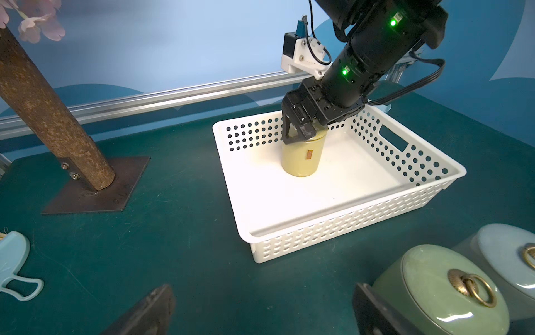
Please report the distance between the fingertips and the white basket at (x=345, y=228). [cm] 21.8 centimetres
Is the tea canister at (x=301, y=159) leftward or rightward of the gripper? right
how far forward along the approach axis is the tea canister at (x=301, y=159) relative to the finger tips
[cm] 25.8 centimetres
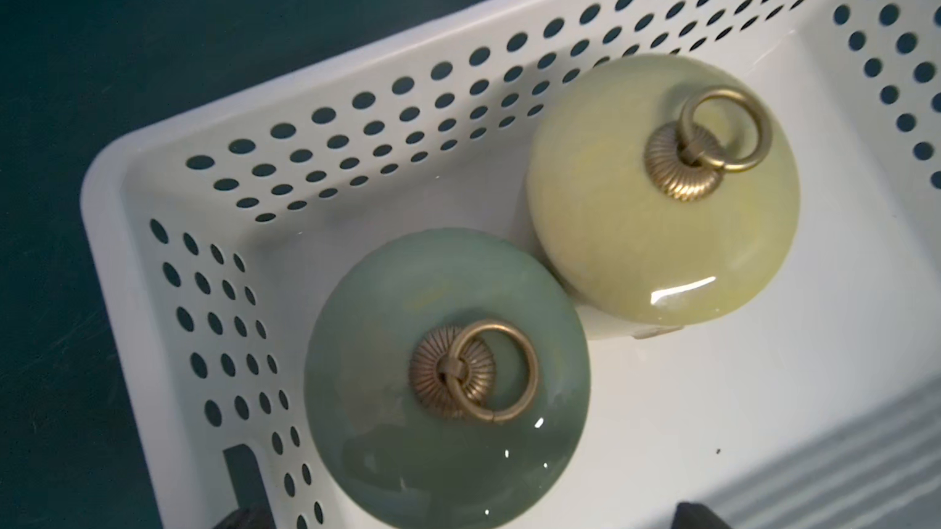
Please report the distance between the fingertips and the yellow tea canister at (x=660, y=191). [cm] 8.9 centimetres
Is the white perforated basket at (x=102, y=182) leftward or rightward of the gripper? left
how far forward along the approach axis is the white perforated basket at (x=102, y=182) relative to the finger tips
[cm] 5.9 centimetres
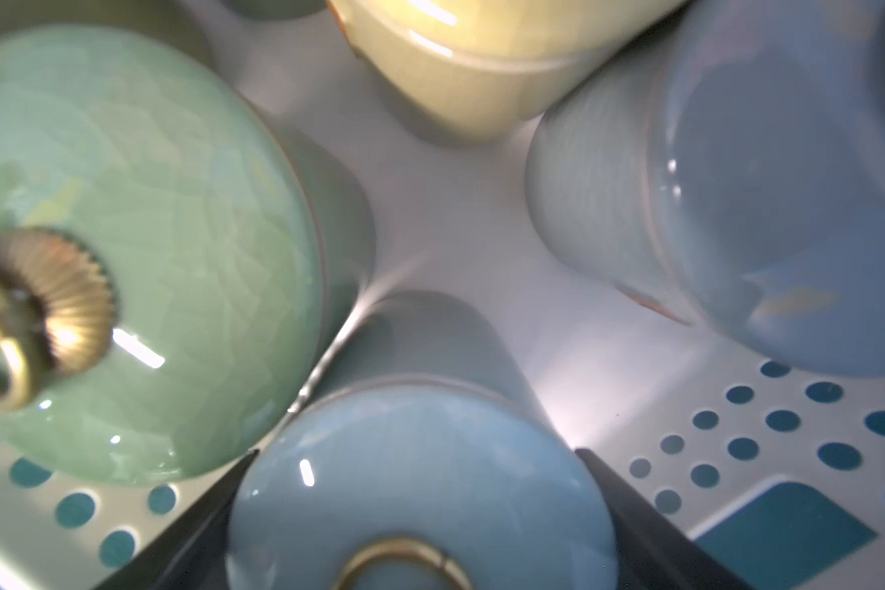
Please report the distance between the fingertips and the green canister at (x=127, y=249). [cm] 8.4 centimetres
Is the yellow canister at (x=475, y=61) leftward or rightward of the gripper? right
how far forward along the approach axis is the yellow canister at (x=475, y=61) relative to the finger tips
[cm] 0.8 centimetres
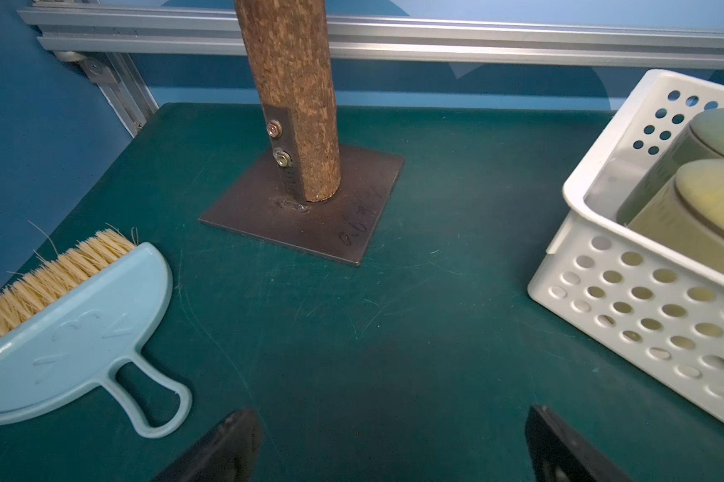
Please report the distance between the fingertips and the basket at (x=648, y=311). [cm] 14.6 centimetres
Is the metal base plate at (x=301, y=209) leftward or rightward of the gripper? left
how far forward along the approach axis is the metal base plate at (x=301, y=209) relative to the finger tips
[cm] 16.4 centimetres
